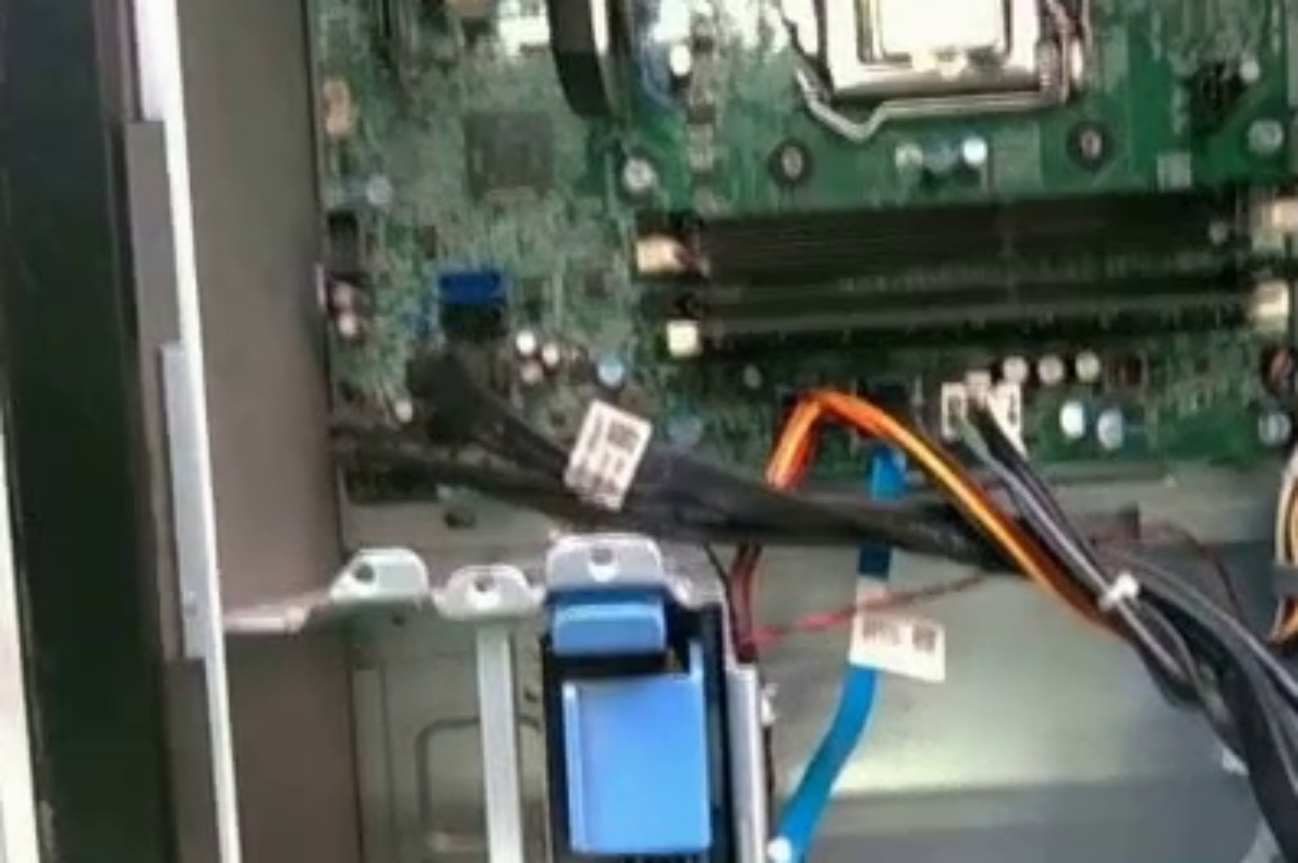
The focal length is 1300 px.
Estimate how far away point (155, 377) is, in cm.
18.3
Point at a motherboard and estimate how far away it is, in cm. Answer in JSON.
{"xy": [724, 109], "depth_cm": 32.6}
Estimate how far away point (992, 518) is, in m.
0.28
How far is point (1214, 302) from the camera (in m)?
0.31
